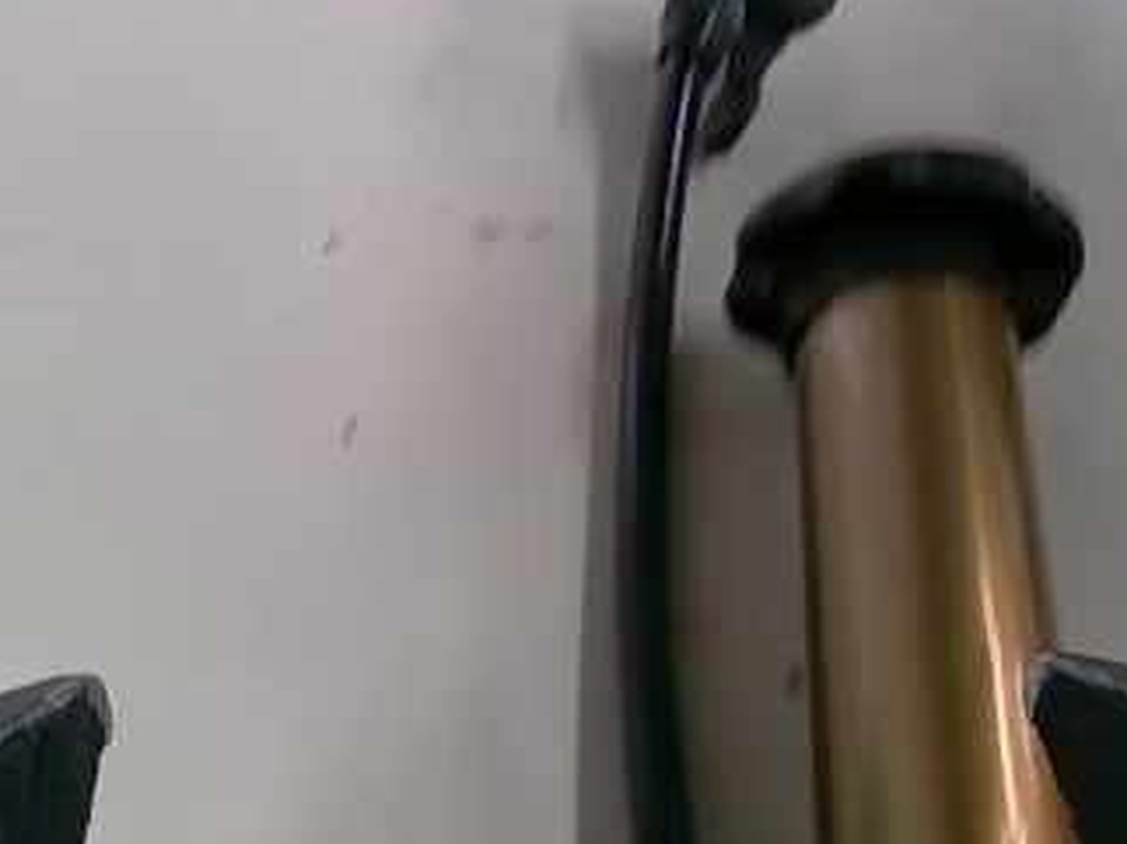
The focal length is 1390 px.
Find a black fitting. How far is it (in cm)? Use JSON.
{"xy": [887, 211], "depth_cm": 18.1}
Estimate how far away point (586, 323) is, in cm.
21.1
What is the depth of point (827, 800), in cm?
15.6
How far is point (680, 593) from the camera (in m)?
0.186
